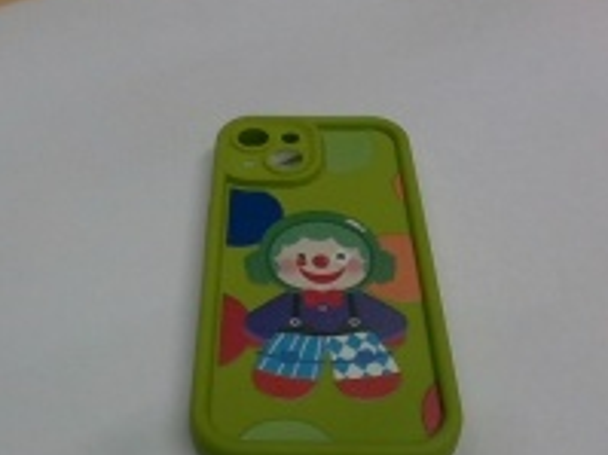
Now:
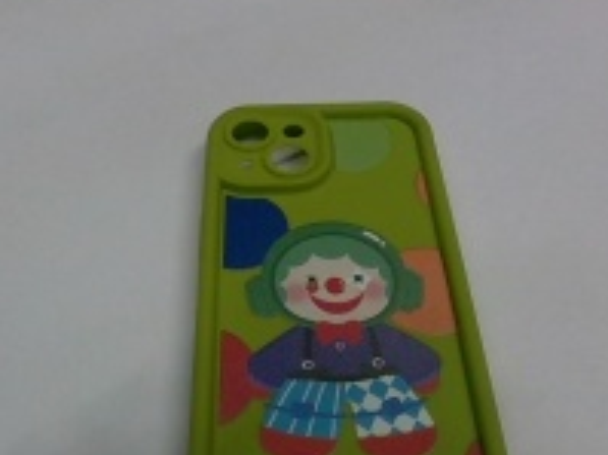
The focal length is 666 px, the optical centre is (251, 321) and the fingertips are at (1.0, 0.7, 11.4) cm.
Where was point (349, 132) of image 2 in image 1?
[338, 140]
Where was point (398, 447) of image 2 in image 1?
[369, 387]
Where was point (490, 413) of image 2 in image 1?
[446, 363]
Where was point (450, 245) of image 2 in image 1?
[420, 232]
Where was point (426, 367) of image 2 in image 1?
[394, 326]
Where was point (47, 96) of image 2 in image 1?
[74, 107]
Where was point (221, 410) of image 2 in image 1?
[220, 355]
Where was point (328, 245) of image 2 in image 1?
[316, 229]
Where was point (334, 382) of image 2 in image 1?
[316, 336]
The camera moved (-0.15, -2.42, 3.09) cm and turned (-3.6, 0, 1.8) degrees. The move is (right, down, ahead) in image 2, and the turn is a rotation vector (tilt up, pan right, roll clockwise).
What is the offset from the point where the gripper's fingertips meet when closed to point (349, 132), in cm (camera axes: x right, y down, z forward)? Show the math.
Match in image 1: (338, 140)
Lens distortion: small
Without the rotation = (338, 140) rotated by (3.6, 0, -1.8) degrees = (333, 92)
Parallax in y = 92 − 132 = -40 px
Pixels from centre = 92 − 321 = -229 px
Depth = (focal length × move down − pixels from centre × move ahead) ÷ parallax = (666 × (-2.42) − (-229) × 3.09) ÷ (-40) = (-1611.72 − (-707.61)) ÷ (-40) = -904.11 ÷ (-40) = 22.6 cm
Right of the camera = (x − centre x) × depth ÷ focal length = (349 − 251) × 22.6 ÷ 666 = 3.3 cm
Down from the camera = (y − centre y) × depth ÷ focal length = (132 − 321) × 22.6 ÷ 666 = -6.4 cm
From the fingertips = (right, down, depth) − fingertips = (3.3, -6.4, 22.6) − (1.0, 0.7, 11.4) = (2.3, -7.1, 11.2) cm
Is that point where the fingertips would close? no
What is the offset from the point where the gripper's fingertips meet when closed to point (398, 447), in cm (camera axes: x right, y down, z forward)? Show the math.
Match in image 1: (369, 387)
Lens distortion: small
Without the rotation = (369, 387) rotated by (3.6, 0, -1.8) degrees = (370, 341)
Parallax in y = 341 − 447 = -106 px
Pixels from centre = 341 − 321 = 20 px
Depth = (focal length × move down − pixels from centre × move ahead) ÷ parallax = (666 × (-2.42) − 20 × 3.09) ÷ (-106) = (-1611.72 − 61.8) ÷ (-106) = -1673.52 ÷ (-106) = 15.8 cm
Right of the camera = (x − centre x) × depth ÷ focal length = (398 − 251) × 15.8 ÷ 666 = 3.5 cm
Down from the camera = (y − centre y) × depth ÷ focal length = (447 − 321) × 15.8 ÷ 666 = 3.0 cm
From the fingertips = (right, down, depth) − fingertips = (3.5, 3.0, 15.8) − (1.0, 0.7, 11.4) = (2.5, 2.3, 4.4) cm
Is that point where the fingertips would close? no
